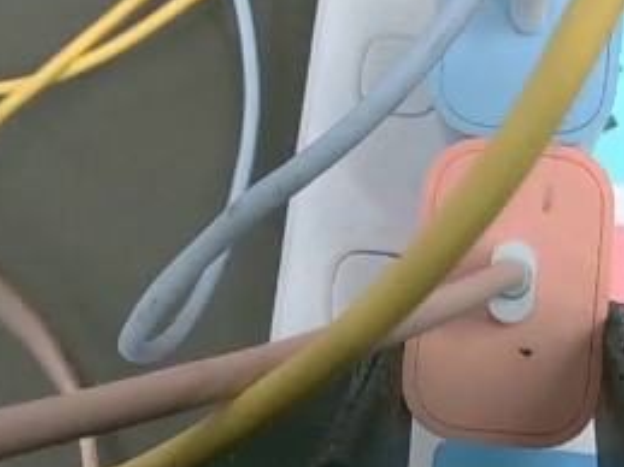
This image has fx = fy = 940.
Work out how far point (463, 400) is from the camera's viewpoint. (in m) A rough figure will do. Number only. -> 0.13
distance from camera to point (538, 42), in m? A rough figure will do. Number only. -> 0.13
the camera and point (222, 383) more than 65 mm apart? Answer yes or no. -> Yes.
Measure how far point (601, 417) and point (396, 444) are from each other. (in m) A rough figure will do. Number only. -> 0.03
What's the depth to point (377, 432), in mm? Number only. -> 106
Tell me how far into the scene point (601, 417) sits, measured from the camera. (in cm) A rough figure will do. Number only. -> 13
